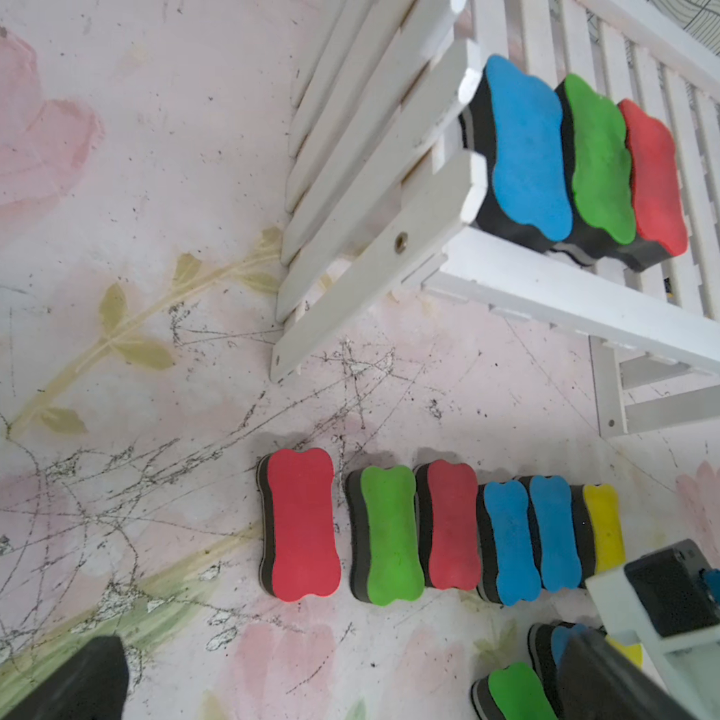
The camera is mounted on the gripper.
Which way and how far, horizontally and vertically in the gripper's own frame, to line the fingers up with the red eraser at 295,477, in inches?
Move 1.0in to the left and 2.2in down.
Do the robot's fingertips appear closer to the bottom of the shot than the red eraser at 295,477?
Yes.
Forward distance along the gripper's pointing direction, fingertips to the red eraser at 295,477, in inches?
Still 5.4in.
